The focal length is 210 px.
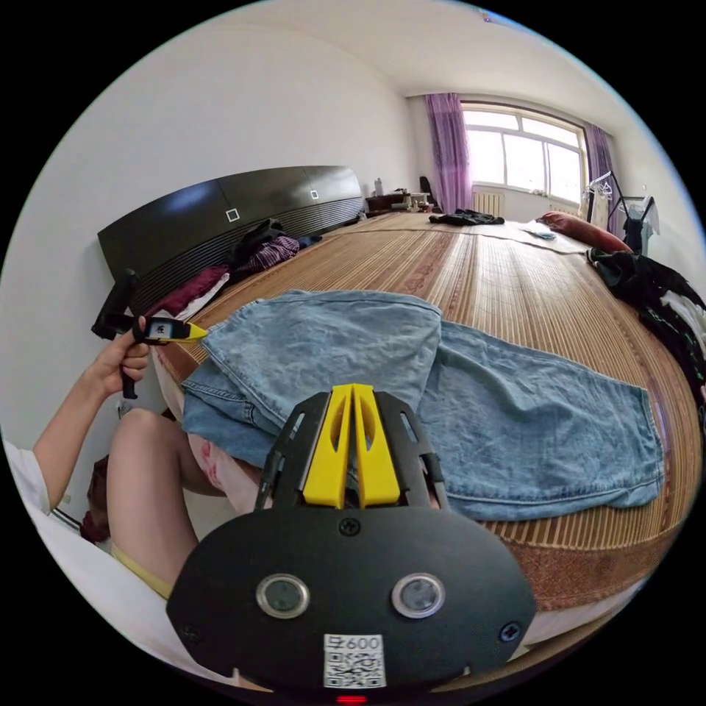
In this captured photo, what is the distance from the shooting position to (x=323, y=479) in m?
0.06

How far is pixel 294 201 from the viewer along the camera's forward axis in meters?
1.09

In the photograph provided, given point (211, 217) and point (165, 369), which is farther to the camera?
point (211, 217)

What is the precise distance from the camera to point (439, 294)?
0.36 metres

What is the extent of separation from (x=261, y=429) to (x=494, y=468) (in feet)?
0.72

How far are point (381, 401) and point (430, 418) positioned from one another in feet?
0.36

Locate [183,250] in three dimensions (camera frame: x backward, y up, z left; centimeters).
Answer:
(-70.5, 54.5, 80.8)

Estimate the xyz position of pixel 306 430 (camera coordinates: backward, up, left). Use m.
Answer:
(-0.084, -0.027, 0.020)

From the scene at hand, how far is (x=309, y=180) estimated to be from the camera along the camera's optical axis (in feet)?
3.67

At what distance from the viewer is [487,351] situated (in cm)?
23.6

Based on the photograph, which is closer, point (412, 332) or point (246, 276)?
point (412, 332)

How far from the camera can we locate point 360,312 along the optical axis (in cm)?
25.9

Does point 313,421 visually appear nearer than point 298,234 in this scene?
Yes

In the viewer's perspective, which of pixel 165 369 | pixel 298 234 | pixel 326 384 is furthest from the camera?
pixel 298 234

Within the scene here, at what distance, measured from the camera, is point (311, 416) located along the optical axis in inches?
3.60

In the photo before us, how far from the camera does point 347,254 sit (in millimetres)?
654

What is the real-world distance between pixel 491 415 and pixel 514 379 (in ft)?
0.22

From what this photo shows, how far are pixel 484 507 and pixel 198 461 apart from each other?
1.219ft

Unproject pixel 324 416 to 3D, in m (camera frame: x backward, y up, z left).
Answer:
(-0.093, -0.023, 0.013)

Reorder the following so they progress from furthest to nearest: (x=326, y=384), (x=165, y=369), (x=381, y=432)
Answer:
(x=165, y=369) → (x=326, y=384) → (x=381, y=432)

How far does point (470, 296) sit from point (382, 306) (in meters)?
0.21

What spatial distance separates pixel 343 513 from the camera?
4.8 centimetres

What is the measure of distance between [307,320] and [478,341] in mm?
226
